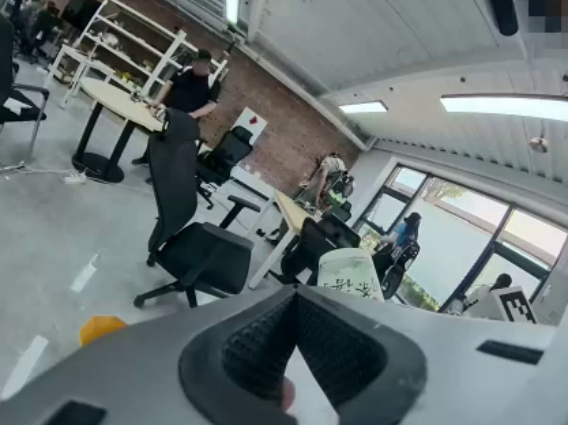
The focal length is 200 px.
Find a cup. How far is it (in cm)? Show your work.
Position in the image: (348, 273)
Edge pixels: (319, 267), (376, 275)
Apparent size = √((376 - 319)² + (275 - 267)²) = 58 px
True size ≈ 5.2 cm
Distance = focal length × true size / apparent size = 200 × 5.2 / 58 = 17.9 cm
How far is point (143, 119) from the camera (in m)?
1.515
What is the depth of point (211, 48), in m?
3.741
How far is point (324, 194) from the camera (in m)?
2.592
